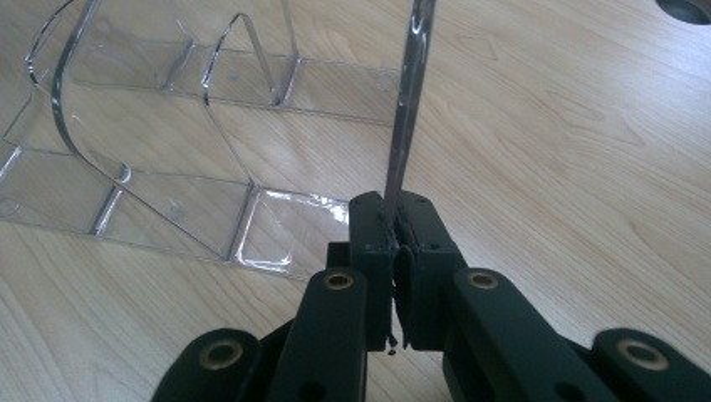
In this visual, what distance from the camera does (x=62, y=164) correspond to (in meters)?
0.221

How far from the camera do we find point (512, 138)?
8.44 inches

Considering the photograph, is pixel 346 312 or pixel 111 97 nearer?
pixel 346 312

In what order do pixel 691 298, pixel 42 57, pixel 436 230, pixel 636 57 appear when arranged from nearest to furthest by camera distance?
pixel 436 230 → pixel 691 298 → pixel 636 57 → pixel 42 57

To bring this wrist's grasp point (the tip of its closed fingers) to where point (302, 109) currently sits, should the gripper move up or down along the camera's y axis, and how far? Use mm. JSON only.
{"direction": "up", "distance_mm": 64}

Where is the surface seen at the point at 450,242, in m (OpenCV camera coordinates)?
(0.021, 0.009, 0.081)

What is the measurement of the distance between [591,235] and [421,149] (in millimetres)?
100

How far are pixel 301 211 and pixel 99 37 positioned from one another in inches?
8.23

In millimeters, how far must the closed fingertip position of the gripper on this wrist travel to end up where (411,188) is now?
96

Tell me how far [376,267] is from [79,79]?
0.275 meters

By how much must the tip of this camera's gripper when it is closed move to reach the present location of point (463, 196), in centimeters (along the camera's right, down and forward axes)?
(5.1, -0.9, 8.9)

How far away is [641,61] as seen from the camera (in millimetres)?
233

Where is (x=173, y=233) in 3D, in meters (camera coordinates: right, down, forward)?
(-0.100, 0.018, 0.200)

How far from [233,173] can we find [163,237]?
5.2 cm

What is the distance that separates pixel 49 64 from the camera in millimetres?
255

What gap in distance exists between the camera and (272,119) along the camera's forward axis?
0.227 metres

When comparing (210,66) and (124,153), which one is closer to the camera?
(124,153)

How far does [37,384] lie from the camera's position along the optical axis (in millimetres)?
172

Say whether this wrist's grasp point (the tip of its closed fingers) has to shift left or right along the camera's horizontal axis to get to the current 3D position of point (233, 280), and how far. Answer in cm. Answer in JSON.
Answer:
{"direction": "left", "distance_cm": 7.1}

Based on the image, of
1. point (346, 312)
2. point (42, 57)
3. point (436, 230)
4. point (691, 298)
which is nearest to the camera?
point (346, 312)

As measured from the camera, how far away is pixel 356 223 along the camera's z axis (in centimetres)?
9.0

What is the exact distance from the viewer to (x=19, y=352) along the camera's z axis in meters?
0.179

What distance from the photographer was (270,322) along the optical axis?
0.179 metres

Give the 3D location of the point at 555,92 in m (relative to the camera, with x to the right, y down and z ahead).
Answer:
(0.125, -0.067, 0.226)

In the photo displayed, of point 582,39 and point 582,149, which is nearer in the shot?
point 582,149

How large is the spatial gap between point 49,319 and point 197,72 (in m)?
0.167

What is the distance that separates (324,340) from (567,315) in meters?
0.162
